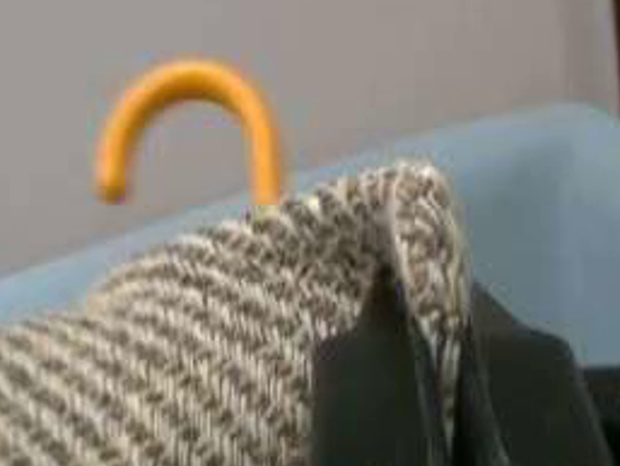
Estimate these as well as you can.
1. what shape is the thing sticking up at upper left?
It's a curved hook, like an upside-down U with one short side.
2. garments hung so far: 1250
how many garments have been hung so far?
1250 garments
3. Quick one: the point at 6,208 or the point @ 71,440, which is farther out from the camera?
The point at 6,208.
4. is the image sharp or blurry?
Blurry and low-res
5. Of the two, the point at 83,455 and the point at 186,136, which one is farther back?
The point at 186,136.
6. The point at 218,298 vs the point at 322,20, which is nearer the lens?
The point at 218,298.
7. What's the difference between how far the point at 587,39 is and how far the point at 215,346 is from the camera?
74cm.
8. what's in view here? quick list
hanger hook, knitted fabric, bin, dark gripper parts
